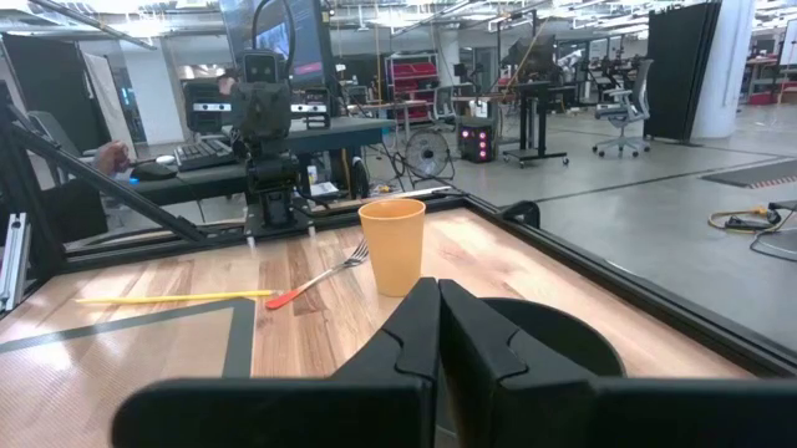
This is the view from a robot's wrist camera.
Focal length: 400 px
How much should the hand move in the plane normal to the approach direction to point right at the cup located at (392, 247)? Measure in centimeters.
left by 2.0 centimeters, down by 13.2 centimeters

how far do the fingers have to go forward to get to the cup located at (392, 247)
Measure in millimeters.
~342 millimeters

